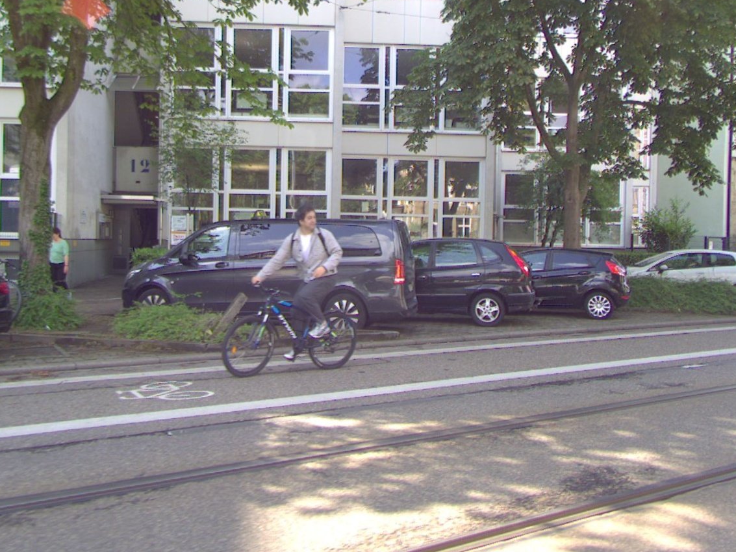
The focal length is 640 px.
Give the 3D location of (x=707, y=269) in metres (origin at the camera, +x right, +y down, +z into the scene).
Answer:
(9.04, -0.20, 18.47)

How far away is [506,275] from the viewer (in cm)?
1207

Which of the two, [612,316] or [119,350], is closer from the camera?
[119,350]

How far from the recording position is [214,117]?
1950cm

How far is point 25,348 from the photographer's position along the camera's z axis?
7811mm

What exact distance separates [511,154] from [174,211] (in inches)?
560

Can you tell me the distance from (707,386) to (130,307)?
294 inches

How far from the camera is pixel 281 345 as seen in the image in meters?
7.32

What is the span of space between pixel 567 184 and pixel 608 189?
8019 millimetres

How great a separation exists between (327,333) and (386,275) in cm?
275

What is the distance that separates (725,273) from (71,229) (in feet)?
57.4

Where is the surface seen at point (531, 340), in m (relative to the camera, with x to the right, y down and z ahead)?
(2.46, 0.93, 10.25)

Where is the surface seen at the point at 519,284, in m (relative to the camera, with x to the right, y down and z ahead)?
(2.72, 0.14, 12.13)

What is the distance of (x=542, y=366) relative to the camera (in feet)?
26.4

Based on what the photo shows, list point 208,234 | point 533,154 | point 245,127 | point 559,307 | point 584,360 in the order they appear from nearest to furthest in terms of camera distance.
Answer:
1. point 584,360
2. point 208,234
3. point 559,307
4. point 245,127
5. point 533,154

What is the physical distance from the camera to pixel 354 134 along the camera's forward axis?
2196 cm

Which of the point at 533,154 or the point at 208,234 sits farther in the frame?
the point at 533,154

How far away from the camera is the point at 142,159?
19997 mm

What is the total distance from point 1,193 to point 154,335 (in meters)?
9.74

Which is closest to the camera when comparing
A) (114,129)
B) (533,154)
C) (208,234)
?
(208,234)

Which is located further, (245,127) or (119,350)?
(245,127)

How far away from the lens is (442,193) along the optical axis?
2267 centimetres

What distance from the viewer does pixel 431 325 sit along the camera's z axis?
11190mm
